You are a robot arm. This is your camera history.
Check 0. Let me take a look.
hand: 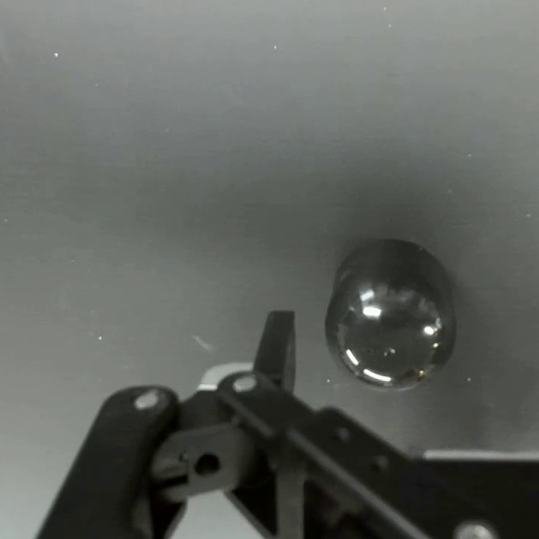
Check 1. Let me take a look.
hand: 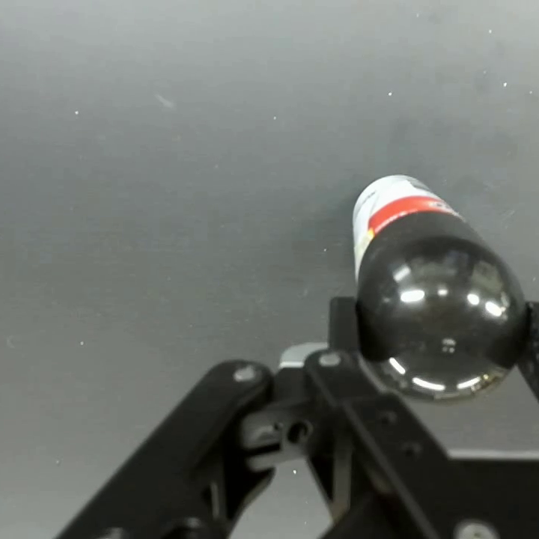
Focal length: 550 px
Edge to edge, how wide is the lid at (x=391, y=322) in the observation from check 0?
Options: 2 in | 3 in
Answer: 2 in
